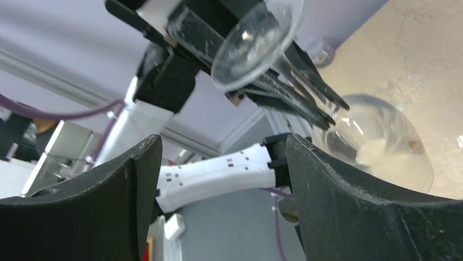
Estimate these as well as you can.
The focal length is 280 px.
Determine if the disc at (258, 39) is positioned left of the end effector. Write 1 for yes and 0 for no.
0
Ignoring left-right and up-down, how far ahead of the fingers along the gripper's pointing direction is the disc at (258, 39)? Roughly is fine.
2 inches
